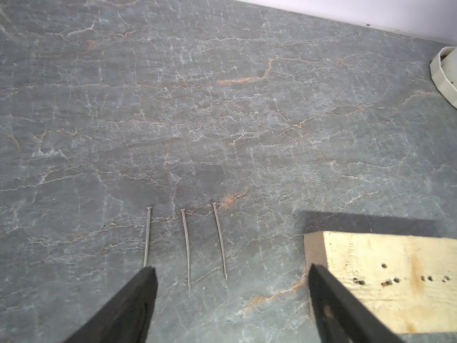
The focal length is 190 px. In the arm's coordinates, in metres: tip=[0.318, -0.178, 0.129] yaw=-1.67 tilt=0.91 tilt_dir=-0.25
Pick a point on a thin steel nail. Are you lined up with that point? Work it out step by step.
Thin steel nail: at (214, 204)
Where the gripper would land if lowered straight down: (207, 269)
Gap right in the picture ≈ 0.004 m
Gap up in the picture ≈ 0.063 m
Picture right, in the arm's axes = (cos(yaw), sin(yaw)) = (cos(-1.67), sin(-1.67)) = (-0.099, -0.995)
Picture up, in the arm's axes = (-sin(yaw), cos(yaw)) = (0.995, -0.099)
Move = gap right × picture right + gap up × picture up = 0.004 × (-0.099, -0.995) + 0.063 × (0.995, -0.099) = (0.062, -0.010) m
New position = tip + move = (0.318, -0.178) + (0.062, -0.010) = (0.380, -0.188) m
Length of the move = √(0.062² + (-0.010)²) = 0.063 m
Lined up (within 0.02 m)? 0.063 ≥ 0.02, so no
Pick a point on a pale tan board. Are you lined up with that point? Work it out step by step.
Pale tan board: at (454, 303)
Where the gripper would land if lowered straight down: (207, 269)
Gap right in the picture ≈ 0.238 m
Gap up in the picture ≈ -0.029 m
Picture right, in the arm's axes = (cos(yaw), sin(yaw)) = (cos(-1.67), sin(-1.67)) = (-0.099, -0.995)
Picture up, in the arm's axes = (-sin(yaw), cos(yaw)) = (0.995, -0.099)
Move = gap right × picture right + gap up × picture up = 0.238 × (-0.099, -0.995) + (-0.029) × (0.995, -0.099) = (-0.052, -0.234) m
New position = tip + move = (0.318, -0.178) + (-0.052, -0.234) = (0.266, -0.412) m
Length of the move = √((-0.052)² + (-0.234)²) = 0.240 m
Lined up (within 0.02 m)? 0.240 ≥ 0.02, so no
